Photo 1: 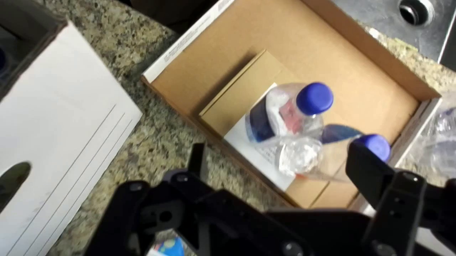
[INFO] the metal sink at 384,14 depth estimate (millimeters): 696
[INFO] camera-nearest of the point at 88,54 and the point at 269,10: point at 88,54
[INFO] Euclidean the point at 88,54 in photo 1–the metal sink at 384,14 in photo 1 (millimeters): 758
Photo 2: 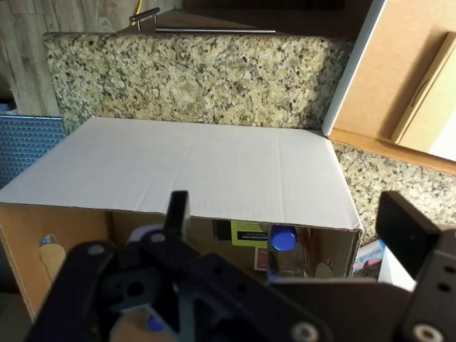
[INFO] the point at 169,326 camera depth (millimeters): 107
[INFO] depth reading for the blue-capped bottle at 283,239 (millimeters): 407
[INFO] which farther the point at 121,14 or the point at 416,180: point at 121,14
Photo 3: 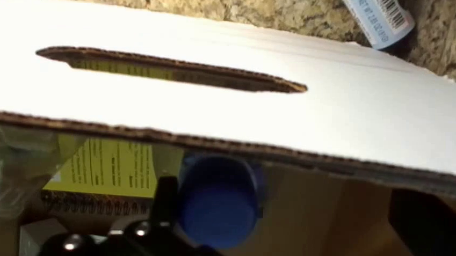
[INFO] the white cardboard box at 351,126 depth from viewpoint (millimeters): 121
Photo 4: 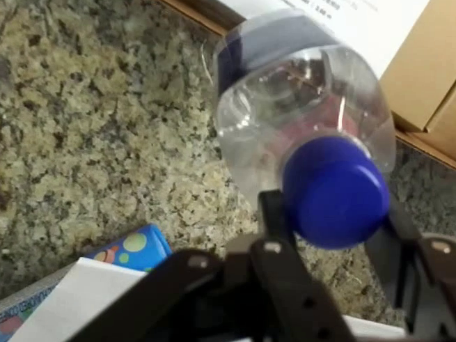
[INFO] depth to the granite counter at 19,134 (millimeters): 341
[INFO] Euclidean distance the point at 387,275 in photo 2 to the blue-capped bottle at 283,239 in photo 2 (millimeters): 292
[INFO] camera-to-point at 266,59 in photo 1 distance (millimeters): 436
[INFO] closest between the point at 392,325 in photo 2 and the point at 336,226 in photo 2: point at 392,325 in photo 2
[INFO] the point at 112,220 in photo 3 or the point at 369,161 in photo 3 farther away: point at 112,220 in photo 3
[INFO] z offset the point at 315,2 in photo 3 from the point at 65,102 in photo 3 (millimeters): 231
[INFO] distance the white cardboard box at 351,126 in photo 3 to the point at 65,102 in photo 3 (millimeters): 83
